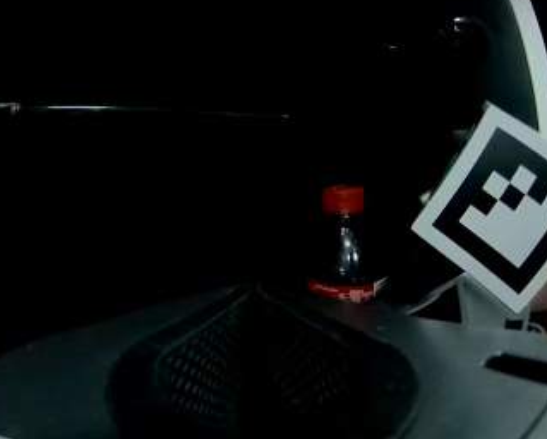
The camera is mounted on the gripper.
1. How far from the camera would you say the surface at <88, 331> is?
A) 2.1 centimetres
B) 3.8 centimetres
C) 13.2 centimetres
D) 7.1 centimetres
D
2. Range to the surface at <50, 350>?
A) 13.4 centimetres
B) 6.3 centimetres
B
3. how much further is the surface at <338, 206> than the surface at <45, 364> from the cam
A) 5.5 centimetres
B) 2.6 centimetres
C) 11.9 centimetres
C
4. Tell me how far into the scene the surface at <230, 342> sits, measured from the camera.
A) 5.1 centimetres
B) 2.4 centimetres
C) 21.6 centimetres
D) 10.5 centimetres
D
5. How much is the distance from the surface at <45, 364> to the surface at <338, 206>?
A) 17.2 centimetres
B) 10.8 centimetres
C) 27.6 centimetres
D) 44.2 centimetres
A
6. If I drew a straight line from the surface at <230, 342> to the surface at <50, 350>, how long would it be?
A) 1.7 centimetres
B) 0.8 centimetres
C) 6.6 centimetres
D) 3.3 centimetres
C
